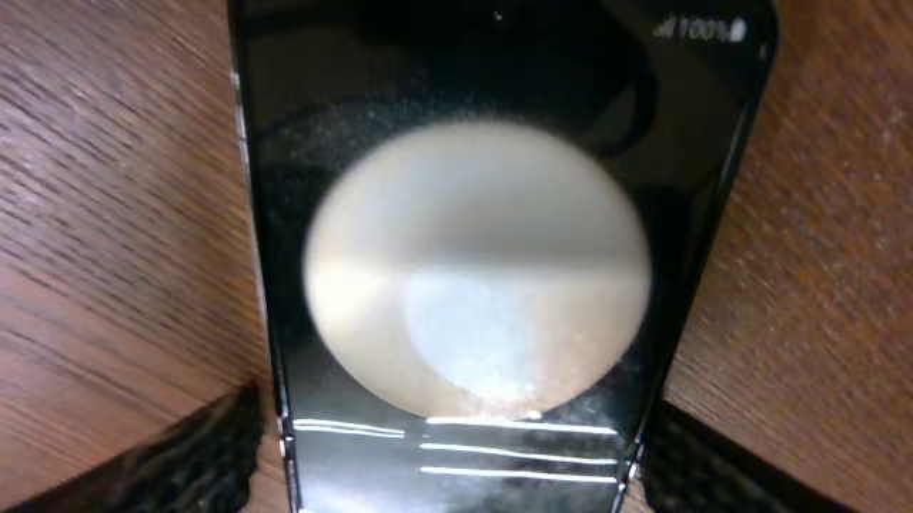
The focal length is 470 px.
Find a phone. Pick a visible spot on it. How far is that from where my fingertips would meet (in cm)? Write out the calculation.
Where the fingertips would meet: at (453, 421), depth ≈ 9.5 cm
Phone: at (619, 80), depth ≈ 6.4 cm
Ahead = object depth - fingertip depth = 6.4 - 9.5 = -3.1 cm
Right of the fingertips ≈ 2.4 cm
Down from the fingertips ≈ -5.8 cm
Total distance = √(ahead² + right² + down²) = √((-3.1)² + 2.4² + (-5.8)²) = 7.0 cm
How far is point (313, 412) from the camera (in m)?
0.092
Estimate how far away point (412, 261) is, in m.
0.072
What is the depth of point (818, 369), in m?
0.092
